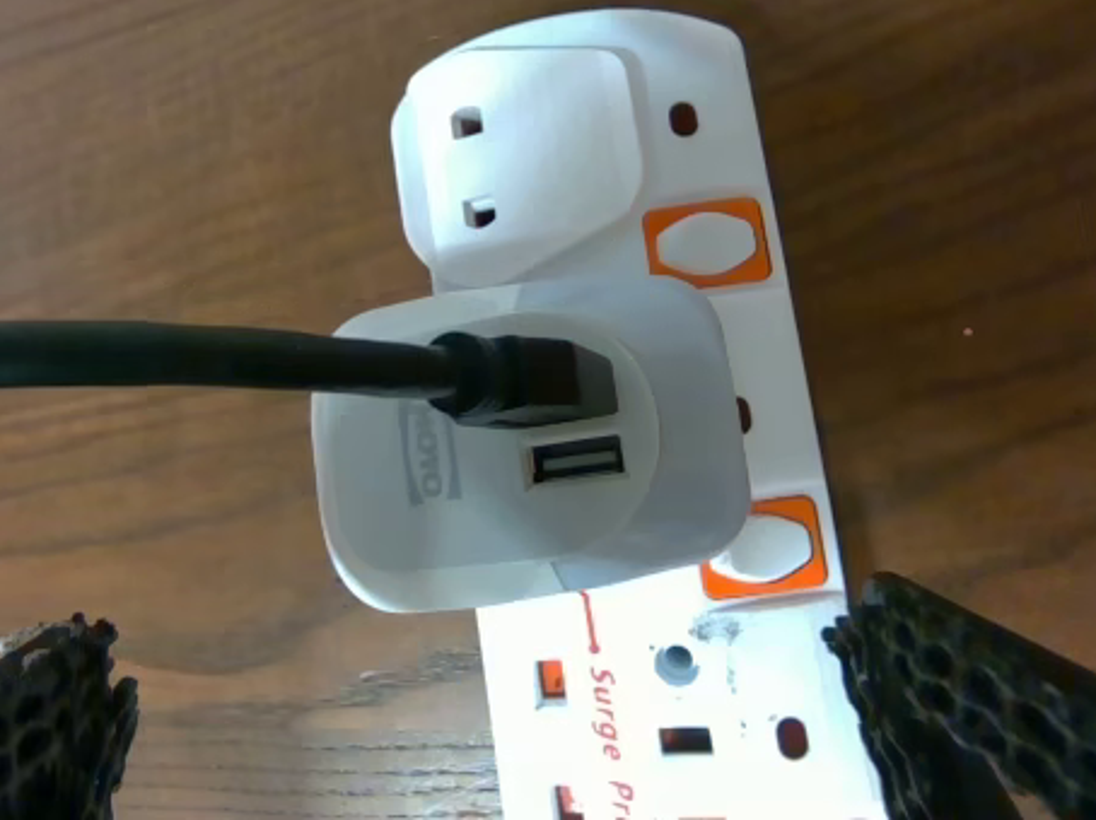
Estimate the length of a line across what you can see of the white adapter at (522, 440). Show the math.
Physical size ≈ 6.4 cm
Edges: (317, 472), (735, 408)
Size in the image = sqrt((735 - 317)^2 + (472 - 408)^2) = 423 px
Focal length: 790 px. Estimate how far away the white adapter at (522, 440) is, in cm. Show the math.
Depth = focal length * physical size / size in the image = 790 * 6.4 / 423 = 12.0 cm
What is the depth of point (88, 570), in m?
0.214
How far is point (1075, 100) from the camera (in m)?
0.142
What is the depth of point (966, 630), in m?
0.076
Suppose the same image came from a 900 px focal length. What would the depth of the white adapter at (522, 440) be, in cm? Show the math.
Depth = focal length * physical size / size in the image = 900 * 6.4 / 423 = 13.6 cm
